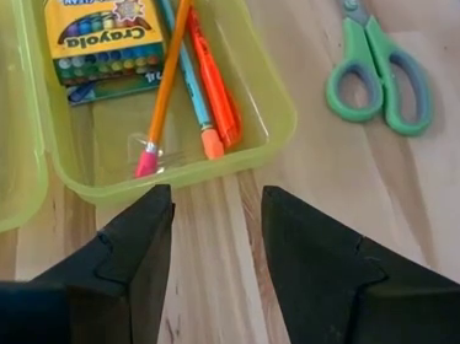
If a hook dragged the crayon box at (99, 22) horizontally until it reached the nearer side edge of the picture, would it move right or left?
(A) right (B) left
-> (B) left
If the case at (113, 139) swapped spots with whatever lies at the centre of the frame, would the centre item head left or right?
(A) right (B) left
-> (B) left
